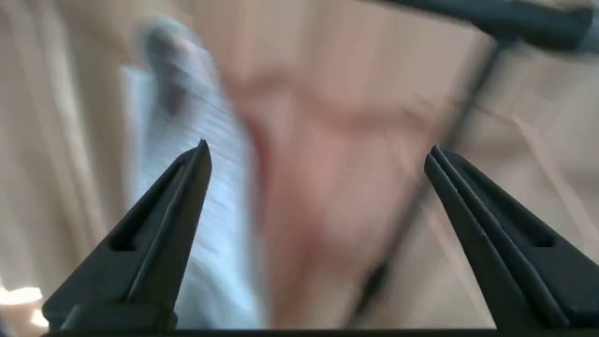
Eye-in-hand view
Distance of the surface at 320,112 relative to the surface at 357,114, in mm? 61 mm
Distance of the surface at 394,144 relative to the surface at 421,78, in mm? 119 mm
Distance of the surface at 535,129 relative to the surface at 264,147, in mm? 471 mm
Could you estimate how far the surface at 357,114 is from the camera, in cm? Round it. 51 cm
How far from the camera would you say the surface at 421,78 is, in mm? 454 mm
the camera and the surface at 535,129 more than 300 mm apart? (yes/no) Yes
